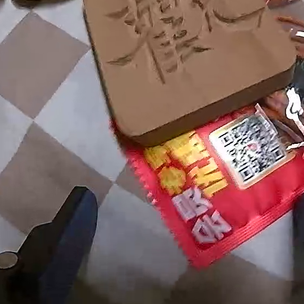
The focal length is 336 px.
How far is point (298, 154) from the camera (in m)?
0.120
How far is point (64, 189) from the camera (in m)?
0.110
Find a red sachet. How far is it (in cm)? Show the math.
Pixel: (227, 167)
Edge pixels: (157, 207), (277, 131)
Size in pixels = √((277 − 157)² + (207 − 131)²) = 142 px
Real size ≈ 5.1 cm
Depth = focal length × real size / size in pixels = 336 × 5.1 / 142 = 12.1 cm
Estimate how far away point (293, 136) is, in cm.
12.0
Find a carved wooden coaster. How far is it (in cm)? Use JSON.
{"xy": [185, 37], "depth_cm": 11.4}
